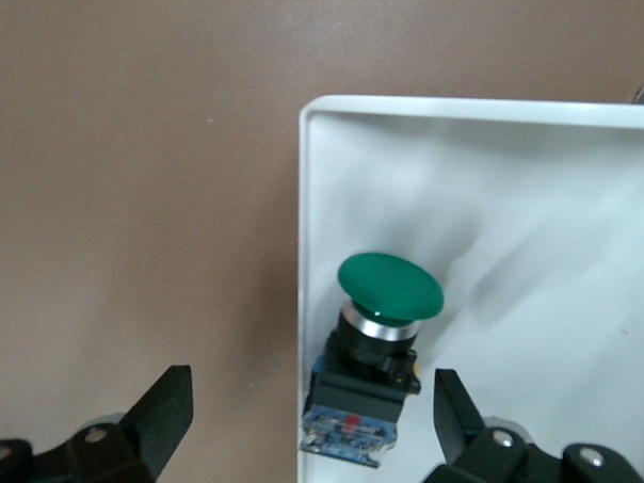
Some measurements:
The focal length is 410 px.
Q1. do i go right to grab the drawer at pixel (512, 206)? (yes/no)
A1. Yes.

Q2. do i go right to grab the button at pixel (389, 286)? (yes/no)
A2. Yes.

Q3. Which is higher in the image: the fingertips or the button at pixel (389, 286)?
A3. The button at pixel (389, 286).

